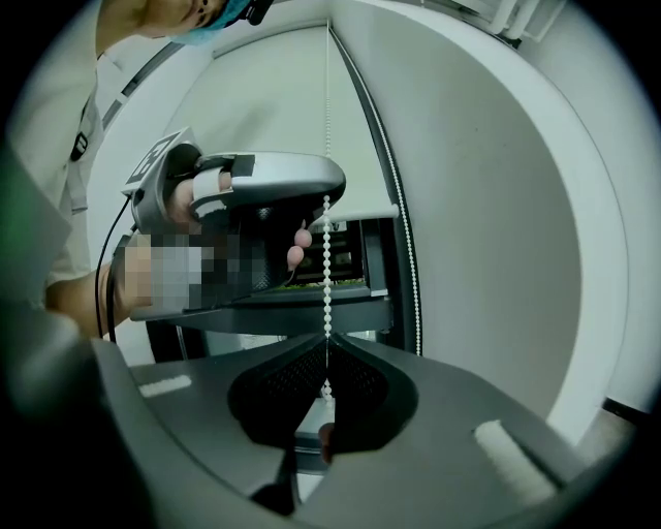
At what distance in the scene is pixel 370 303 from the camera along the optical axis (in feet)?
0.975

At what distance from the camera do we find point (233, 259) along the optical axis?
114 mm

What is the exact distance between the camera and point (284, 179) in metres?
0.086

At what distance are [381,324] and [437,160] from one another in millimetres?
293

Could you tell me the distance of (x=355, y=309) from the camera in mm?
299

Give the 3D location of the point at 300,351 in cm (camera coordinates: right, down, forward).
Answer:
(-1.7, 4.9, 7.7)

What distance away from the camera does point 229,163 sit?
0.083 metres

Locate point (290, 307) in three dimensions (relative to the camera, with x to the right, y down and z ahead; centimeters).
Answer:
(-8.3, 9.6, 31.0)

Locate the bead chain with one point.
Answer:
(326, 270)

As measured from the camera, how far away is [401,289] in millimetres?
248

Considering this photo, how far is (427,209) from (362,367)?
0.221m

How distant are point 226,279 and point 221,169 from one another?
0.261 ft

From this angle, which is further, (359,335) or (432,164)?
(359,335)

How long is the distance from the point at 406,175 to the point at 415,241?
0.388 feet

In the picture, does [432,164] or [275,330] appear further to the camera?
[275,330]

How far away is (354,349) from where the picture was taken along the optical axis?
0.081 meters

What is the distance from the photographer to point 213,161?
0.080 meters
